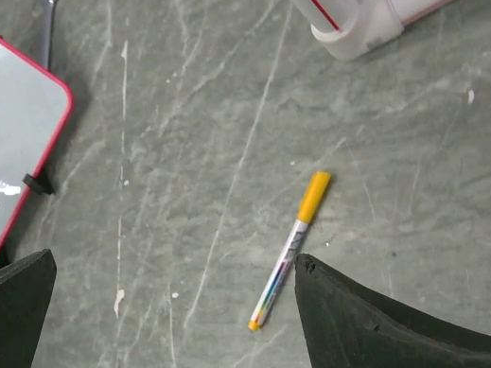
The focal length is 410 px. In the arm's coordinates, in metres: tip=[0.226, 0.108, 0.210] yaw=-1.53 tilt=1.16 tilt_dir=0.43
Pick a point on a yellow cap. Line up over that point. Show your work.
Yellow cap: at (317, 185)
Where the gripper would land: (359, 263)
Gap right in the image ~ -0.025 m
Gap up in the image ~ 0.059 m
Image right, in the arm's axes = (cos(yaw), sin(yaw)) = (cos(-1.53), sin(-1.53)) = (0.041, -0.999)
Image up, in the arm's axes = (-sin(yaw), cos(yaw)) = (0.999, 0.041)
Move = gap right * image right + gap up * image up = -0.025 * (0.041, -0.999) + 0.059 * (0.999, 0.041) = (0.058, 0.027) m
New position = tip + move = (0.226, 0.108) + (0.058, 0.027) = (0.284, 0.135) m
Distance to move = sqrt(0.058**2 + 0.027**2) = 0.064 m
Lined up before the move (within 0.02 m)? 0.064 >= 0.02, so no
